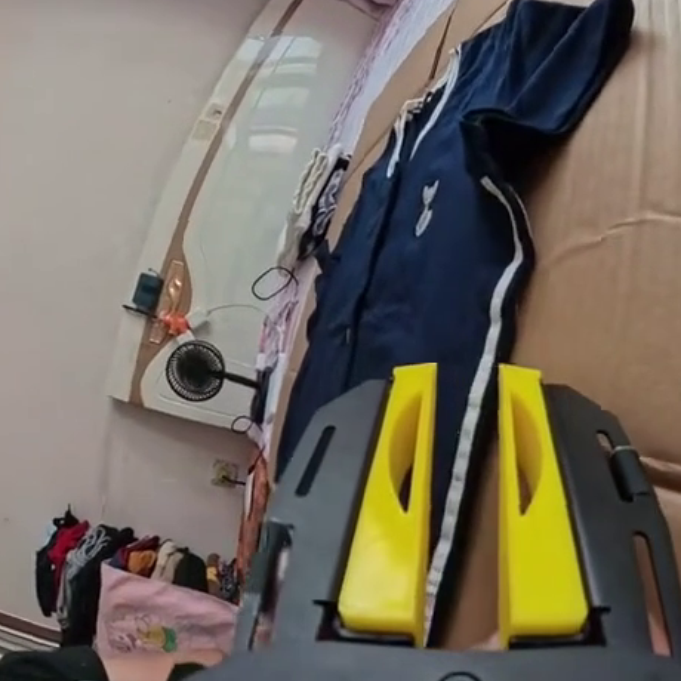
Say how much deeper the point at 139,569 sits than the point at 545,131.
Roughly 1.29 m

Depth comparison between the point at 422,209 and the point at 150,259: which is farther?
The point at 150,259

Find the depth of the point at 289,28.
Roughly 1.89 m

